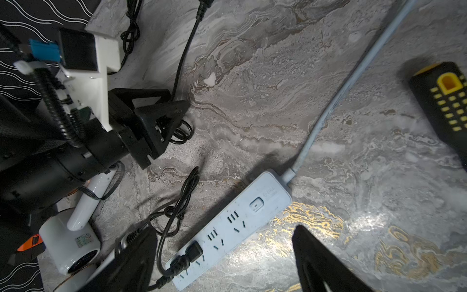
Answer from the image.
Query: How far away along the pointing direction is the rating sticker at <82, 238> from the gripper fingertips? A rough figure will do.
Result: 16 cm
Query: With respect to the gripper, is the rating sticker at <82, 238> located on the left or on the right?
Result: Left
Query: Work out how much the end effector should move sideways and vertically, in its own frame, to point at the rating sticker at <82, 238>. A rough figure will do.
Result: Left 31 cm; down 24 cm
